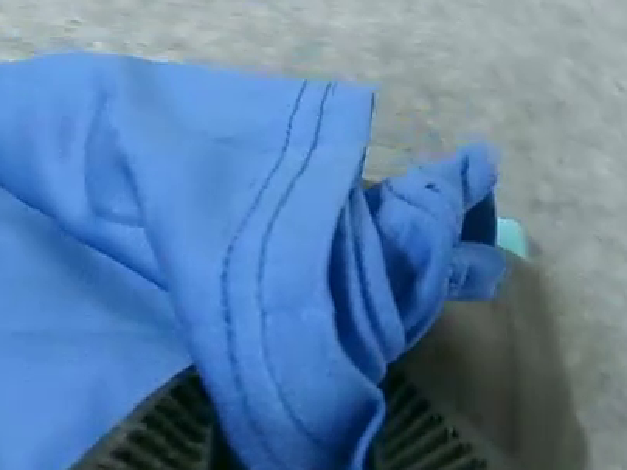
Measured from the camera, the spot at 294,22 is 31.9cm away.
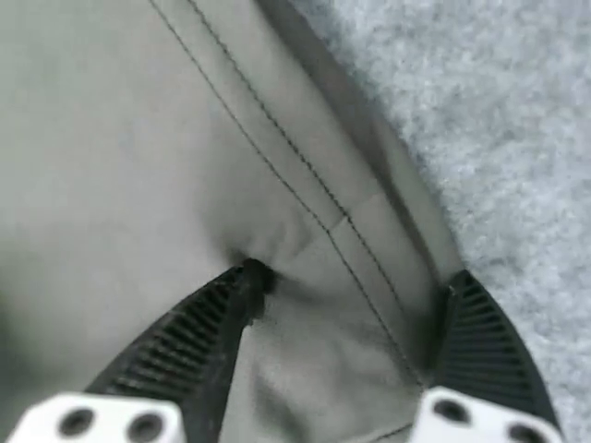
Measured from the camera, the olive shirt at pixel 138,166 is 12.1cm away.
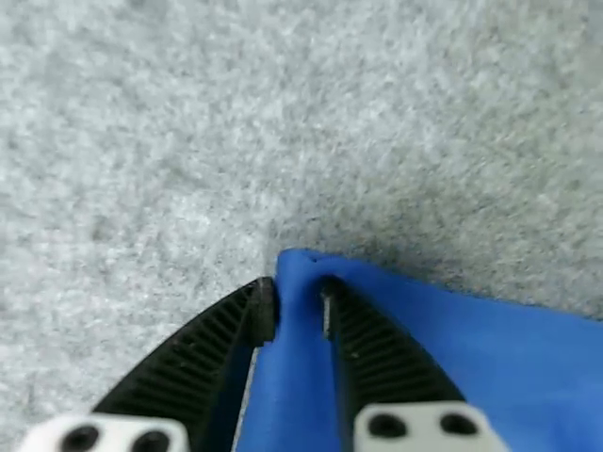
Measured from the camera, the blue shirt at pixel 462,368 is 13.3cm away.
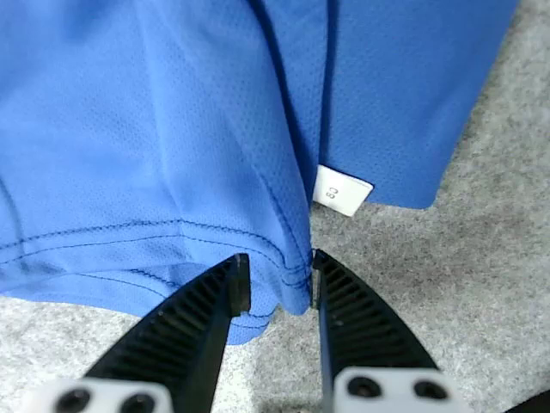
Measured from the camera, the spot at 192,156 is 13.4cm away.
